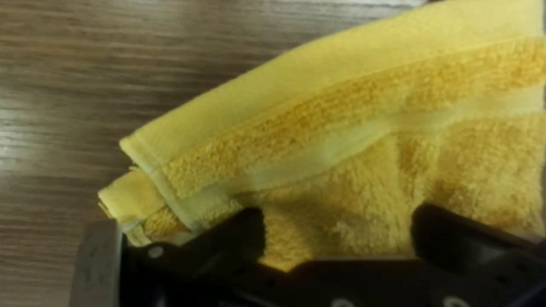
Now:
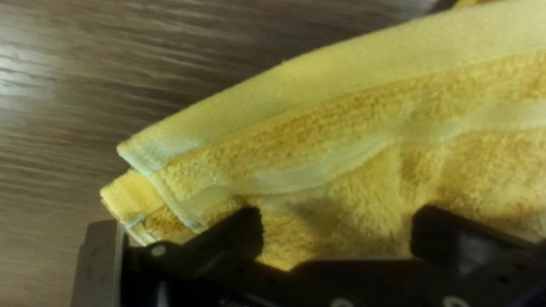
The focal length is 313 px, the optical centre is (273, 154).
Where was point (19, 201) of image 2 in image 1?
out of view
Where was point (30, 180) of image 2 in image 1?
out of view
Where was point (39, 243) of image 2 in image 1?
out of view
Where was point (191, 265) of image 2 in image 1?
on the gripper
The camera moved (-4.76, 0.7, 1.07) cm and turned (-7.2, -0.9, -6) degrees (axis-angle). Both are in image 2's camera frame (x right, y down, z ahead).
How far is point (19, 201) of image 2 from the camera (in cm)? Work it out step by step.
Same point in image 1: out of view, so can't triangulate
Depth by eye ≈ 14.2 cm
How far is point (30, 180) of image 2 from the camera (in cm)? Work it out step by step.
Same point in image 1: out of view, so can't triangulate
Depth by eye ≈ 13.8 cm
